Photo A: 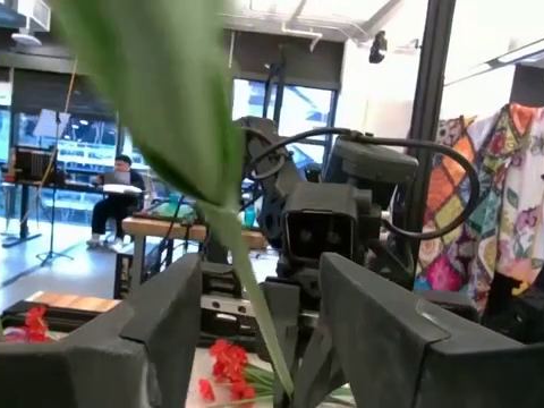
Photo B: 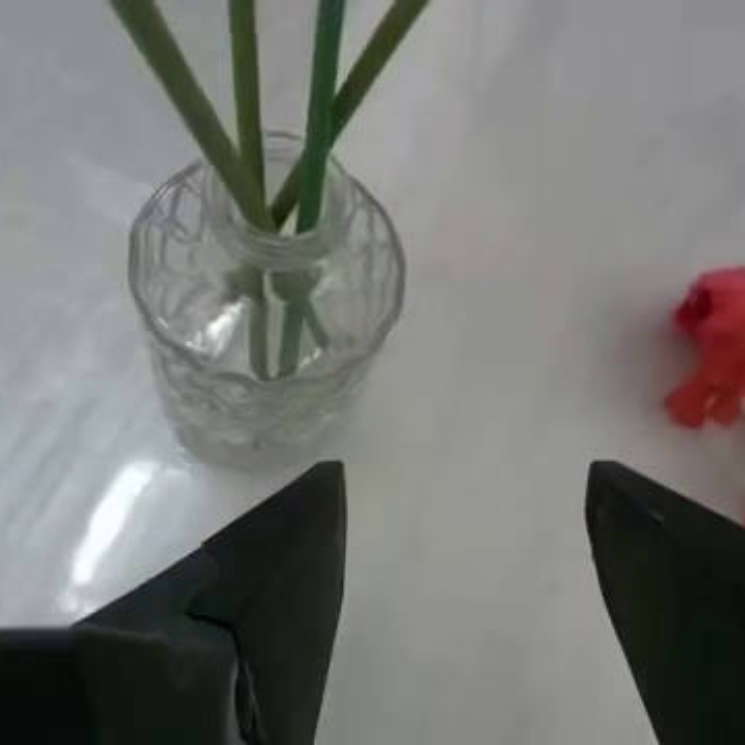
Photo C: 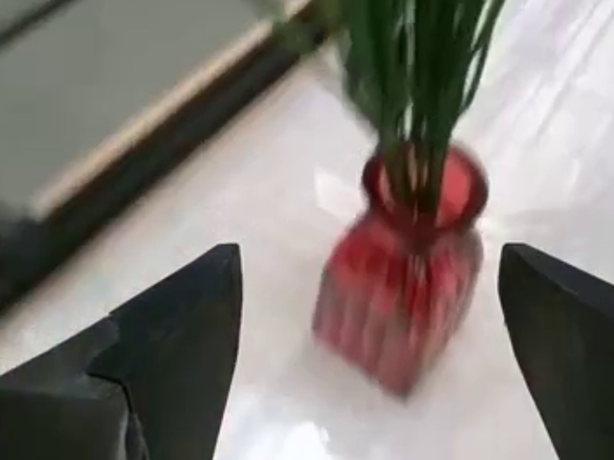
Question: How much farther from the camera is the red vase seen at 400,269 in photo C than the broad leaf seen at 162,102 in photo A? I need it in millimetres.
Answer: 132

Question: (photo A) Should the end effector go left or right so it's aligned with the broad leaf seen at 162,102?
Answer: left

